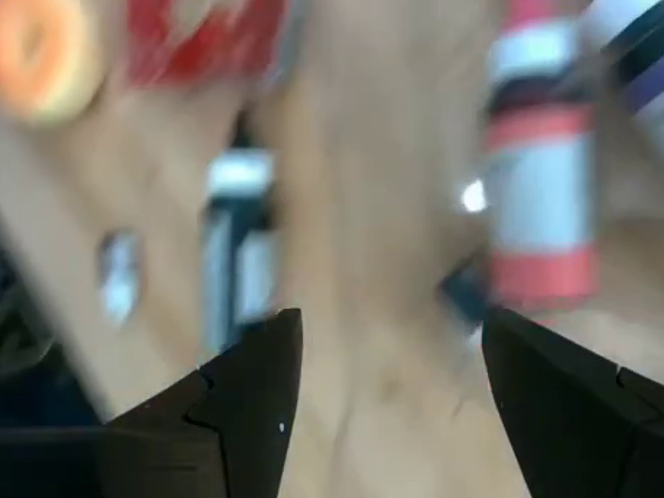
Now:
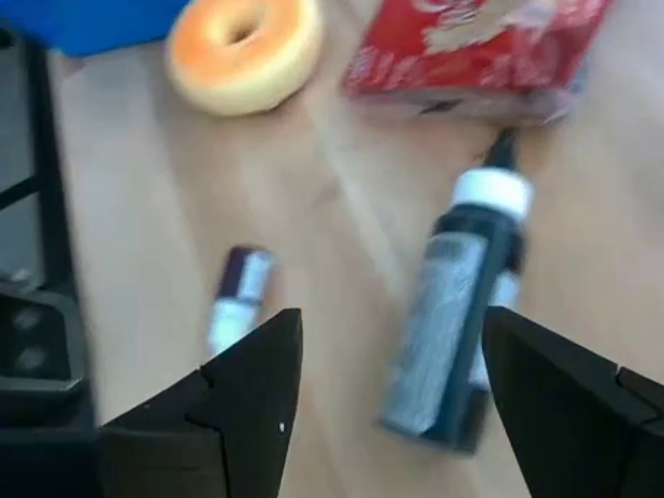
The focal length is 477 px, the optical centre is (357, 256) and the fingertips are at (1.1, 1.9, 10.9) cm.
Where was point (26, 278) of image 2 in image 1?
out of view
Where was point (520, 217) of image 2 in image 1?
[262, 185]
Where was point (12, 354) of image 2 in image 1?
out of view
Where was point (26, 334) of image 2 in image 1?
out of view
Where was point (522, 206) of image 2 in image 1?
[261, 177]
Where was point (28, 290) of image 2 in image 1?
out of view
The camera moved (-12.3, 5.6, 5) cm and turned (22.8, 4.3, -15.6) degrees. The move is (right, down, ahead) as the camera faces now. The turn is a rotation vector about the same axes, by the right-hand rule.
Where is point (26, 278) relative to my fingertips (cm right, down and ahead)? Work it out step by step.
Same point in image 1: out of view, so can't triangulate
Depth by eye ≈ 22.5 cm
Right of the camera ≈ -15.8 cm
Down from the camera ≈ 1.1 cm
From the fingertips = (right, down, depth) − fingertips = (-15.8, 1.1, 22.5) − (1.1, 1.9, 10.9) = (-16.9, -0.8, 11.6) cm
Between the fingers? no
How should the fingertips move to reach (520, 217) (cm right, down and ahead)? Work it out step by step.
Same point in image 1: (262, 185)
Lens distortion: small
Without the rotation = (262, 185) rotated by (-22.8, -4.3, 15.6) degrees = (220, 347)
Disparity in x = 220 − 520 = -300 px
Pixels from centre = 220 − 357 = -137 px
Depth = (focal length × move right − pixels from centre × move ahead) / disparity = (477 × (-12.3) − (-137) × 5) / (-300) = (-5867.1 − (-685)) / (-300) = -5182.1 / (-300) = 17.3 cm
Right of the camera = (x − centre x) × depth / focal length = (520 − 357) × 17.3 / 477 = 5.9 cm
Down from the camera = (y − centre y) × depth / focal length = (217 − 256) × 17.3 / 477 = -1.4 cm
From the fingertips = (right, down, depth) − fingertips = (5.9, -1.4, 17.3) − (1.1, 1.9, 10.9) = (4.8, -3.3, 6.4) cm
Between the fingers? no
